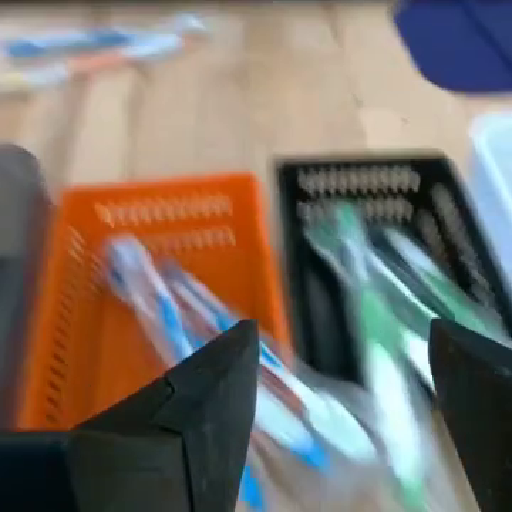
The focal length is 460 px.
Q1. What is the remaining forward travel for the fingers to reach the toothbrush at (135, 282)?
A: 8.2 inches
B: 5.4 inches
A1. B: 5.4 inches

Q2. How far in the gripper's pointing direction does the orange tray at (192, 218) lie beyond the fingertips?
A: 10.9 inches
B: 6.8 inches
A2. B: 6.8 inches

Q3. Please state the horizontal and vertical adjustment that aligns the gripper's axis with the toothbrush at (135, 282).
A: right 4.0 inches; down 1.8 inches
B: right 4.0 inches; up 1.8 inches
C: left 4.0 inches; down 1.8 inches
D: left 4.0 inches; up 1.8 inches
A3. C: left 4.0 inches; down 1.8 inches

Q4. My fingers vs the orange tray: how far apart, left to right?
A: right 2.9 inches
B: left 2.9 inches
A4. B: left 2.9 inches

